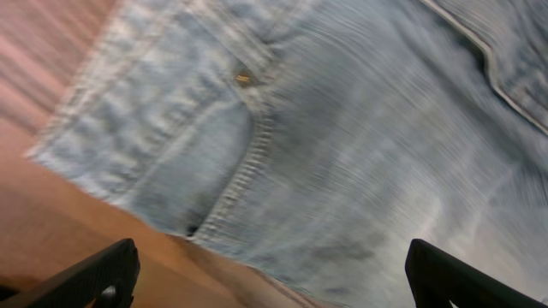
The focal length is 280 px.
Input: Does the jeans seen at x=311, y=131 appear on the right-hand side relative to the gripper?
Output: yes
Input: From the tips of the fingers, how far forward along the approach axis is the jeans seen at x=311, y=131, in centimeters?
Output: 8.9 cm
